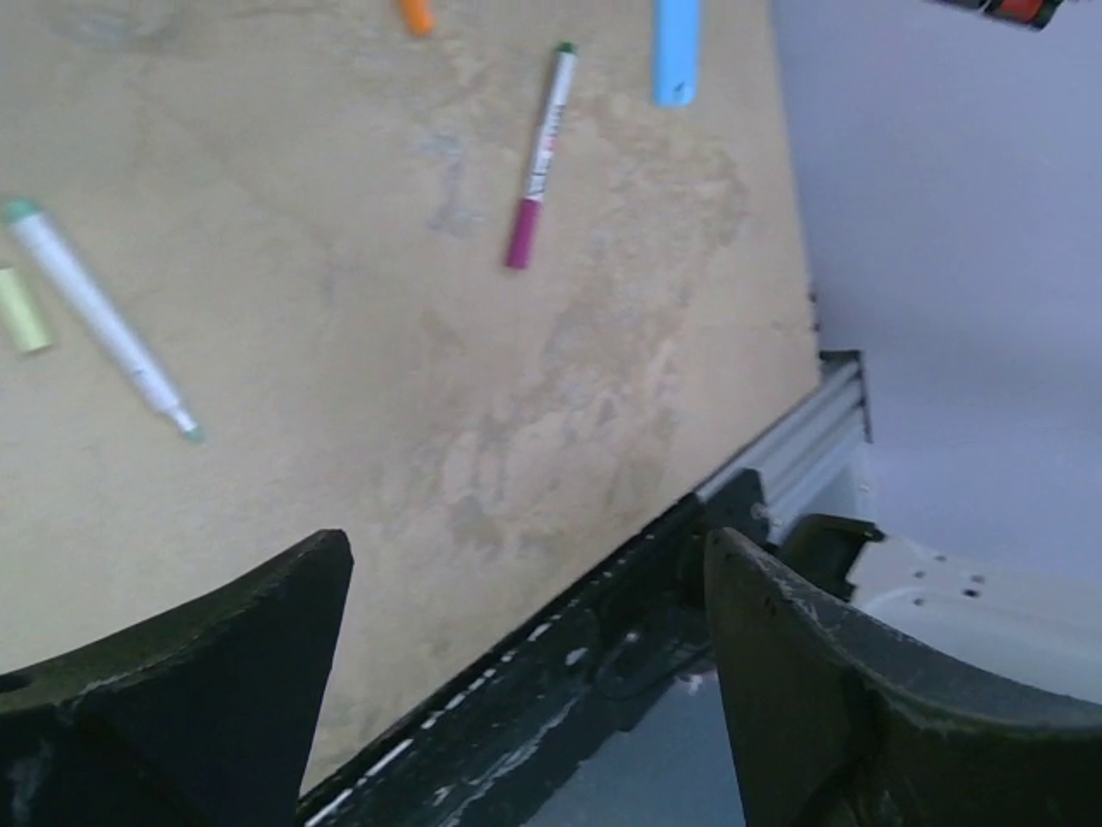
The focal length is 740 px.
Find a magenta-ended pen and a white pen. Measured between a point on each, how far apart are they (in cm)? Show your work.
Magenta-ended pen: pixel (524, 228), depth: about 43.1 cm
White pen: pixel (23, 214), depth: about 27.1 cm
Difference in the image plane: about 18.0 cm
Depth difference = 43.1 - 27.1 = 16.0 cm
Distance = sqrt(difference in the image plane^2 + depth difference^2) = sqrt(18.0^2 + 16.0^2) = 24.1 cm
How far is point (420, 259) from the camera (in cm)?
39.4
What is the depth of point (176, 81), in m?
0.306
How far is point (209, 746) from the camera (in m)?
0.088
